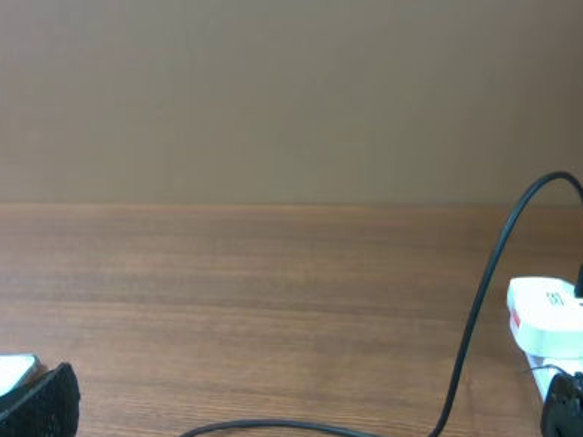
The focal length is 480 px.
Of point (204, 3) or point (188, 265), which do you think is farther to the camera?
point (204, 3)

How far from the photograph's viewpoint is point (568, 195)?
593mm

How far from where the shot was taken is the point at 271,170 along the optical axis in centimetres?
63.8

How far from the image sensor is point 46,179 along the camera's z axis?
69.5 centimetres

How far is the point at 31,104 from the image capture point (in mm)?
649

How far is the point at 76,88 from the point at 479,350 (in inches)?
22.21

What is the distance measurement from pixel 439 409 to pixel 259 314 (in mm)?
175

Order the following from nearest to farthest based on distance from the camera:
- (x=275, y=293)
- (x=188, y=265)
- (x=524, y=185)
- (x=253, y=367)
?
(x=253, y=367), (x=275, y=293), (x=188, y=265), (x=524, y=185)

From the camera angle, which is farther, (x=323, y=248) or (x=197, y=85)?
(x=197, y=85)

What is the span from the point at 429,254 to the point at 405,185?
139mm

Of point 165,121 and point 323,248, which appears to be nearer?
point 323,248

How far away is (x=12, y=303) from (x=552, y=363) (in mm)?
474

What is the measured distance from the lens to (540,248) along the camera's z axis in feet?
1.657

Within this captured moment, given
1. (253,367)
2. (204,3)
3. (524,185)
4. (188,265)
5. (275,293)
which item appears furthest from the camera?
(524,185)

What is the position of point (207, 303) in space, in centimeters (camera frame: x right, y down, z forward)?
(-7.7, 7.9, 45.3)

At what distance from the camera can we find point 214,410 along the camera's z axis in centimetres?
33.5

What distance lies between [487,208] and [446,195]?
52mm

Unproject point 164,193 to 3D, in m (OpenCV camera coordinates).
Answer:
(-0.175, -0.034, 0.677)

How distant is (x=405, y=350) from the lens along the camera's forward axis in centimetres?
37.6

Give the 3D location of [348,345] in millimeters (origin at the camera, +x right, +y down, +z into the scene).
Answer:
(47, 102, 386)

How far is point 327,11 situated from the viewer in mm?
544

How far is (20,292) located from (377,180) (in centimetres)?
42.4

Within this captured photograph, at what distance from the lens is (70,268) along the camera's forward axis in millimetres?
533
